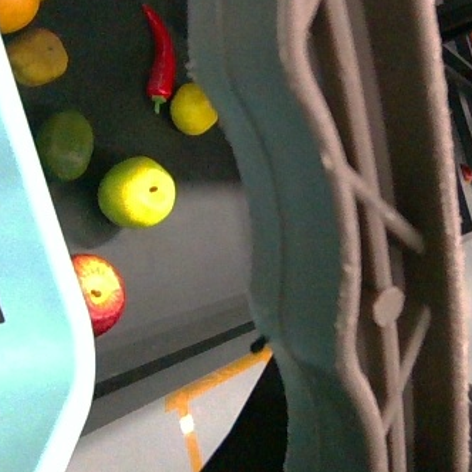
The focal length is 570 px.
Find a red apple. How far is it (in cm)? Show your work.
Position in the image: (101, 282)
Edges: (92, 255), (113, 324)
Size in pixels = √((113 - 92)² + (324 - 255)²) = 72 px
Physical size ≈ 6.8 cm
Depth = focal length · physical size / size in pixels = 570 · 6.8 / 72 = 53.8 cm
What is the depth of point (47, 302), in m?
0.22
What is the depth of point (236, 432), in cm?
6.9
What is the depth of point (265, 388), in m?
0.08
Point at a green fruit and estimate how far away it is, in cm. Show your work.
Position in the image: (66, 135)
Edges: (56, 114), (77, 178)
Size in pixels = √((77 - 56)² + (178 - 114)²) = 67 px
Physical size ≈ 6.5 cm
Depth = focal length · physical size / size in pixels = 570 · 6.5 / 67 = 55.3 cm
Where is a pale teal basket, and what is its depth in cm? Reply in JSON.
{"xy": [6, 371], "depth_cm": 23.2}
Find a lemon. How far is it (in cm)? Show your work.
Position in the image: (192, 114)
Edges: (178, 91), (205, 131)
Size in pixels = √((205 - 178)² + (131 - 91)²) = 48 px
Physical size ≈ 6.3 cm
Depth = focal length · physical size / size in pixels = 570 · 6.3 / 48 = 74.8 cm
